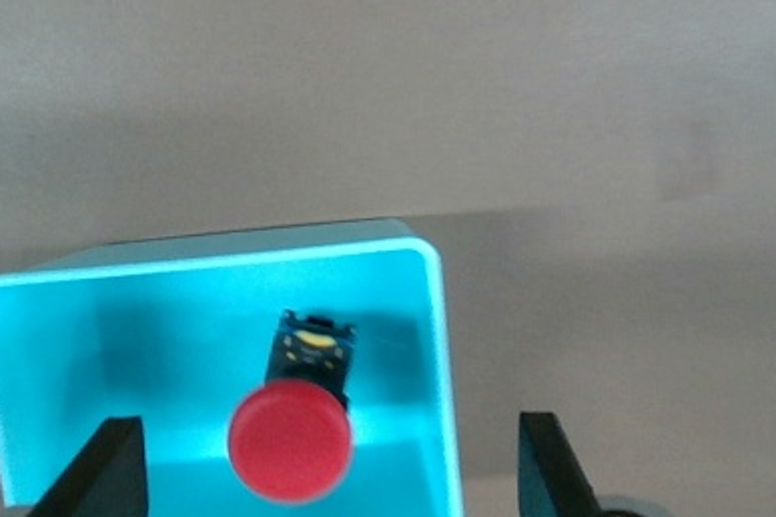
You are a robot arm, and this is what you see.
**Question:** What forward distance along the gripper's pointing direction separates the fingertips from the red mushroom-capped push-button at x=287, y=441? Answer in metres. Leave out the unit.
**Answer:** 0.066

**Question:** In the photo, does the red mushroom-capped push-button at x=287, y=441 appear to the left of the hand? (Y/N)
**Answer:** Y

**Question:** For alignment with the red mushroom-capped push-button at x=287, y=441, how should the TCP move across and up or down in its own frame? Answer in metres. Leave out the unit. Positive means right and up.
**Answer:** (-0.018, -0.031)

